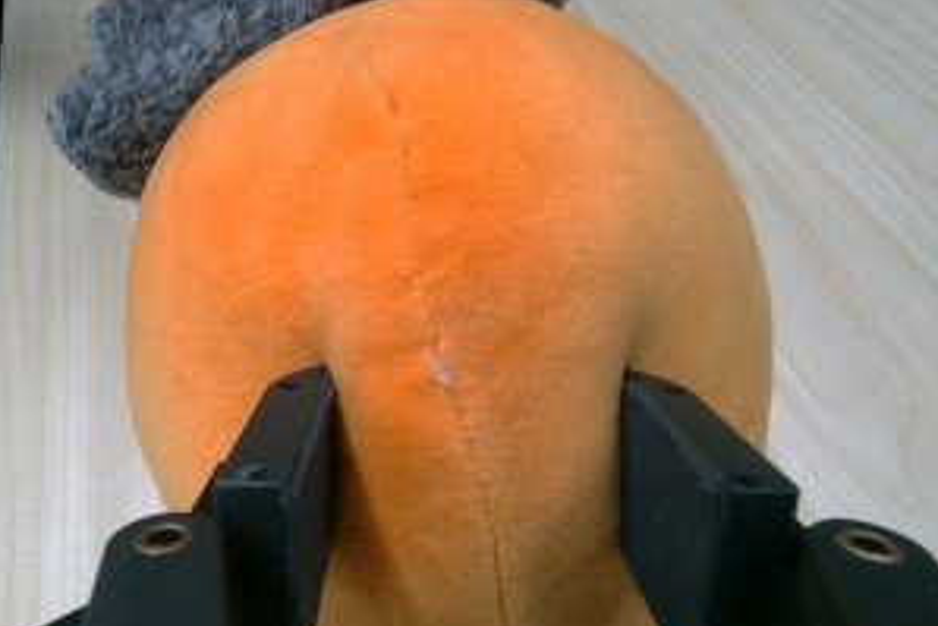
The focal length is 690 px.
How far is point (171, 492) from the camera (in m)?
0.109
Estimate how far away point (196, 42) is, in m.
0.158
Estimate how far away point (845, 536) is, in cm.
6.5
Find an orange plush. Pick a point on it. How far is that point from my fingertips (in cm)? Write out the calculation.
Where the fingertips would meet: pixel (459, 411), depth ≈ 11.2 cm
Orange plush: pixel (448, 199), depth ≈ 8.7 cm
Ahead = object depth − fingertip depth = 8.7 − 11.2 = -2.5 cm
Right of the fingertips ≈ -0.3 cm
Down from the fingertips ≈ -2.8 cm
Straight-line distance = √(ahead² + right² + down²) = √((-2.5)² + (-0.3)² + (-2.8)²) = 3.8 cm
